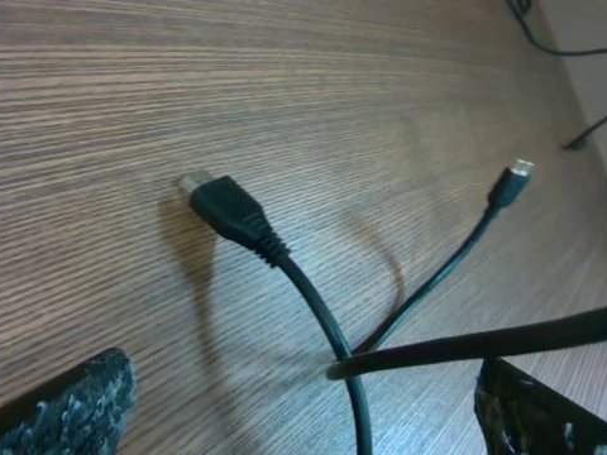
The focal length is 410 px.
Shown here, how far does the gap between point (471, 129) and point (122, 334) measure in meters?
0.333

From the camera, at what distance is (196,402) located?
0.488 ft

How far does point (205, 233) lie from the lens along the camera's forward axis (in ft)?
0.554

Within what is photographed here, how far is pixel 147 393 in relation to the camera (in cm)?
13.9

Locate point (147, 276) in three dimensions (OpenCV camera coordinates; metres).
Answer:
(-0.057, 0.018, 0.149)

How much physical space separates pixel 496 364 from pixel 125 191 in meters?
0.132

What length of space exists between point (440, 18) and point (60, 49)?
1.142ft

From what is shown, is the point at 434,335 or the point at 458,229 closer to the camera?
the point at 434,335

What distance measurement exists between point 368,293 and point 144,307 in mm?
120

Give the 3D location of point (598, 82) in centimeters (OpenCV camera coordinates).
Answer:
(48.6, -23.8, 66.0)

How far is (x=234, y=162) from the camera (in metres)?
0.187

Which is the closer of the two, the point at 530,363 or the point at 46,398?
the point at 46,398

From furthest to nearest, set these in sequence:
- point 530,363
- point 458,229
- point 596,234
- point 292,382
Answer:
point 596,234
point 530,363
point 458,229
point 292,382

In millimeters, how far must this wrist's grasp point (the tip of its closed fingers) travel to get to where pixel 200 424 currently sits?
74

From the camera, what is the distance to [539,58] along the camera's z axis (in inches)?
22.83

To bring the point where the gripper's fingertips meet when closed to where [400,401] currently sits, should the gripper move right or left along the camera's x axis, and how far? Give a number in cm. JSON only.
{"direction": "right", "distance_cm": 5.1}

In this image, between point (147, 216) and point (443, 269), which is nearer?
point (147, 216)

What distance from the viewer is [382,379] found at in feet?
0.699

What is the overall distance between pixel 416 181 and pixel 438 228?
0.036m

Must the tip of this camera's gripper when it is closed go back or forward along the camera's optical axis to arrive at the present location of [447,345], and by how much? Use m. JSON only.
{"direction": "forward", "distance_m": 0.021}

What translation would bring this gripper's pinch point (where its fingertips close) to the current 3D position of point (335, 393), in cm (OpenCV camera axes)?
(1.5, 4.4, 9.6)

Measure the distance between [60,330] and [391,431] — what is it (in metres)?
0.162

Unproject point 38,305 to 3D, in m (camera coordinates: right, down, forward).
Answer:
(-0.081, 0.024, 0.126)

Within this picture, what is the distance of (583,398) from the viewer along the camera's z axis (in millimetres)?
379

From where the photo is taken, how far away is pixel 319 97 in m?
0.238

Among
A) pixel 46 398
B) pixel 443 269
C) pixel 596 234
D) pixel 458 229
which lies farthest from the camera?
pixel 596 234

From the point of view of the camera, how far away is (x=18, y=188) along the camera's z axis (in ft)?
0.427
